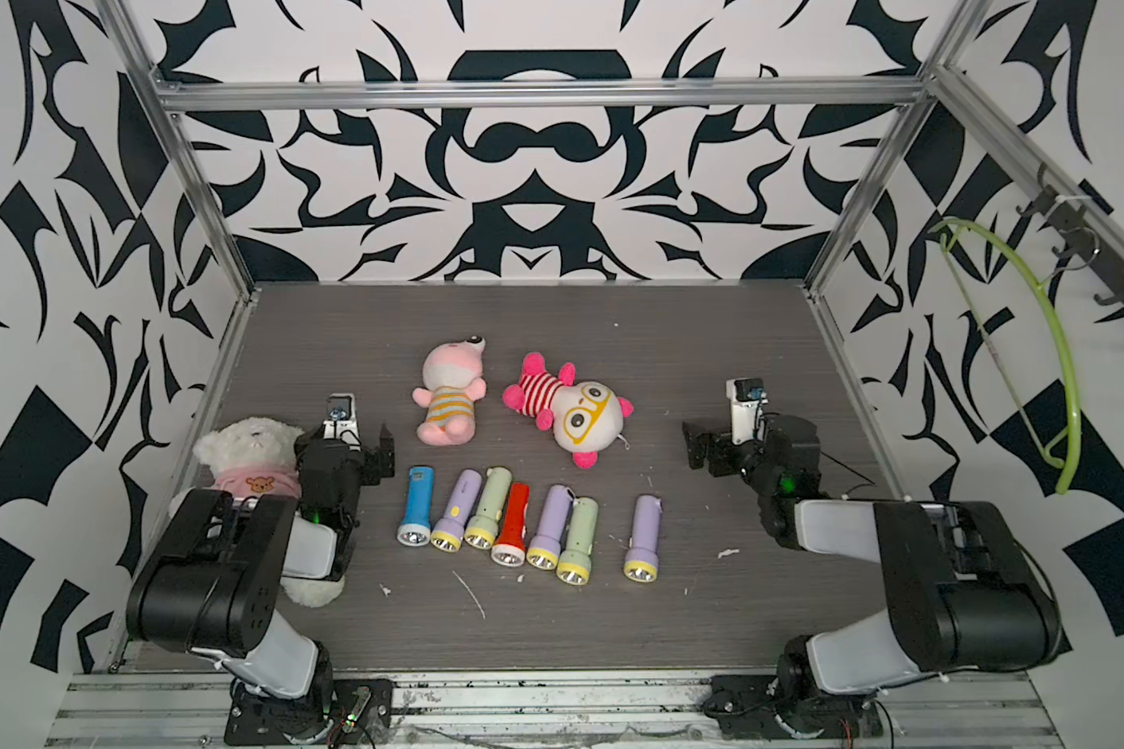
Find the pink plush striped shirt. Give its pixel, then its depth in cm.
(455, 379), 99.5 cm
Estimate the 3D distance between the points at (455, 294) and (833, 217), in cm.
75.1
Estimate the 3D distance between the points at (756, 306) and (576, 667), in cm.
79.0
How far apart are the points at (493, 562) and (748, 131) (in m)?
0.813
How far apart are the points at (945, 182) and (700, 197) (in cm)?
37.1
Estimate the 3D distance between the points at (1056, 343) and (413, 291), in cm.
100.1
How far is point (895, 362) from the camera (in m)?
1.022
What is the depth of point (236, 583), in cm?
46.4
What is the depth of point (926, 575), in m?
0.469
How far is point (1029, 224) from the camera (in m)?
0.775
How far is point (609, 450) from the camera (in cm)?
96.5
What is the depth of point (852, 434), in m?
1.036
